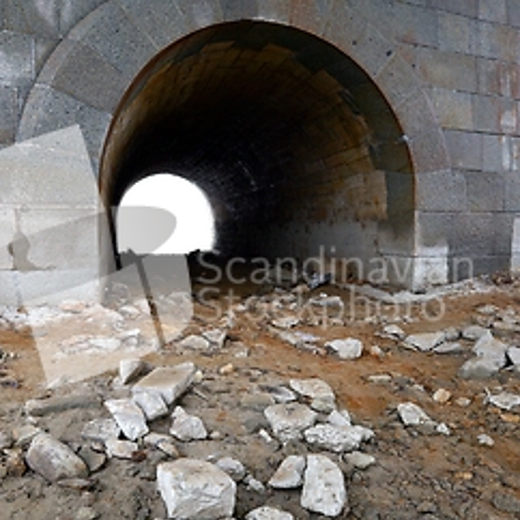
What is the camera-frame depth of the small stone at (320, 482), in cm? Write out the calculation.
Opposite edges: (322, 454), (323, 515)
Actual span across the view ~ 21.6 cm
Span in the image = sqrt((323 - 322)**2 + (515 - 454)**2) = 61 px
Focal length ~ 500 px
Depth = focal length * actual span / span in the image = 500 * 21.6 / 61 = 177.0 cm
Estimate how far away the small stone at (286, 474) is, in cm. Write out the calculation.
Opposite edges: (268, 481), (303, 481)
Actual span across the view ~ 12.9 cm
Span in the image = 303 - 268 = 35 px
Depth = focal length * actual span / span in the image = 500 * 12.9 / 35 = 184.3 cm
